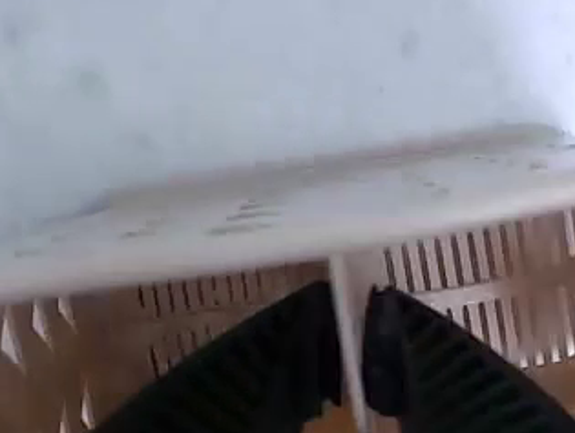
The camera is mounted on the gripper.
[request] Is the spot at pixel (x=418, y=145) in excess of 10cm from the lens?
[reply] yes
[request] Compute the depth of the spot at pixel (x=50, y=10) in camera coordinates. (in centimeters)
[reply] 23
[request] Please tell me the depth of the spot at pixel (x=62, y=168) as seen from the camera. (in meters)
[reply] 0.23
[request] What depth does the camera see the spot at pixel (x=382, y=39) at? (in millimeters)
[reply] 228
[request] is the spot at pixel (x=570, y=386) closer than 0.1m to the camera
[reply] no
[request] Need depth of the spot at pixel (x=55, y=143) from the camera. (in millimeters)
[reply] 234
